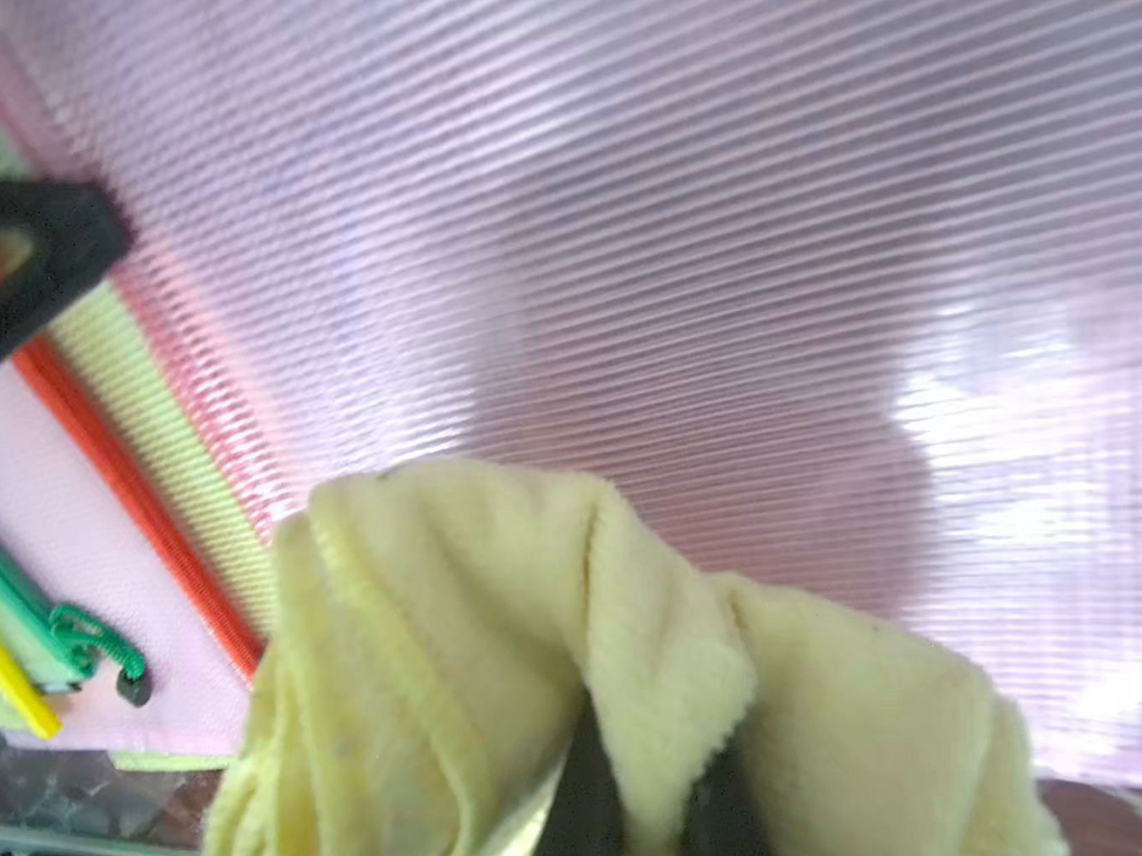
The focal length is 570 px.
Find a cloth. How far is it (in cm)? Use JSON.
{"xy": [463, 668], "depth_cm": 8.0}
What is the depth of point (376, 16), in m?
0.101
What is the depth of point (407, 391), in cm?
13.4
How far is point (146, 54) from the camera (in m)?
0.114
